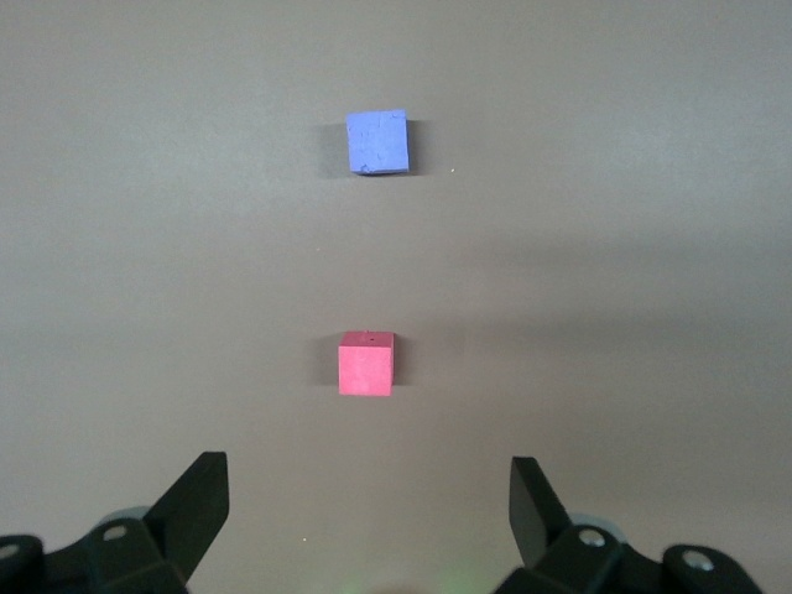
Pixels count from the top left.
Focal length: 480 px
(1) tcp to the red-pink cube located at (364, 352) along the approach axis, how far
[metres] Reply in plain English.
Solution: Around 0.378 m forward.
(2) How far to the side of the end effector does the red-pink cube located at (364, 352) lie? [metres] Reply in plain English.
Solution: Roughly 0.030 m left for the red-pink cube located at (364, 352).
